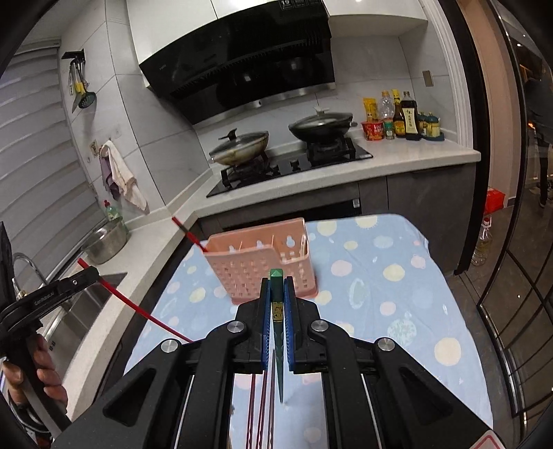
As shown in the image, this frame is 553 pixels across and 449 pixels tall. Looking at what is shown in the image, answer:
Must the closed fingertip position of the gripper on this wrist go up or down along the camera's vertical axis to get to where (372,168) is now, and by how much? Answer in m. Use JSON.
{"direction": "up", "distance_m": 0.272}

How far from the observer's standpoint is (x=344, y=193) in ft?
2.592

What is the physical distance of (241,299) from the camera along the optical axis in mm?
429

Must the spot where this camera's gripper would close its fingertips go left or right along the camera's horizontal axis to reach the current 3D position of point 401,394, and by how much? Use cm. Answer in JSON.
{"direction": "right", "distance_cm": 3.5}

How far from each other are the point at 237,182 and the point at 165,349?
38.43 inches

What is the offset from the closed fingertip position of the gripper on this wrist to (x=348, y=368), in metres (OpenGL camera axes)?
(0.021, -0.007, 0.074)

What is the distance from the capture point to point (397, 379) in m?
0.047

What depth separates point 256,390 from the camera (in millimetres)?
266

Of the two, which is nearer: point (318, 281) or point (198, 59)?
point (318, 281)

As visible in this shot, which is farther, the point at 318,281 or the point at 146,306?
the point at 146,306

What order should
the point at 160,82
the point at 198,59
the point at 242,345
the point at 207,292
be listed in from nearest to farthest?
the point at 242,345 < the point at 207,292 < the point at 198,59 < the point at 160,82

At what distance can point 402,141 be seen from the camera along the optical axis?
2.948 feet

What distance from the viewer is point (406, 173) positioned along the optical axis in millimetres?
710

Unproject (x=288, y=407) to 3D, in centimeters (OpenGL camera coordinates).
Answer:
(1.5, -25.3, -23.2)

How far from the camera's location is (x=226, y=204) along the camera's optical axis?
0.842 metres

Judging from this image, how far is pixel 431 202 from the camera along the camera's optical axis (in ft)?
2.499

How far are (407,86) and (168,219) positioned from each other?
157.5cm

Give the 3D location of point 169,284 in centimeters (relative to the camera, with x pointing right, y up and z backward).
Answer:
(-32.5, -15.7, -56.9)

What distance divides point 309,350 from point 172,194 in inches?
40.89

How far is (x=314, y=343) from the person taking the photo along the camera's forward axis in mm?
73

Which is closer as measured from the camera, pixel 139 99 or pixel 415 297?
pixel 415 297

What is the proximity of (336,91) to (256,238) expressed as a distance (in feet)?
3.691

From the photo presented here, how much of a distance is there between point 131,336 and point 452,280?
1.563 metres

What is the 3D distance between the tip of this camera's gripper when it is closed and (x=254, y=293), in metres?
0.296

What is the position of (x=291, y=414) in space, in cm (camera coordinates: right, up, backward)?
(2.0, -25.8, -22.2)

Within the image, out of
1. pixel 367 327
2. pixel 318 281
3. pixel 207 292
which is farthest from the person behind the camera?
pixel 207 292

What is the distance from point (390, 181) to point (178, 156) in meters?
1.039
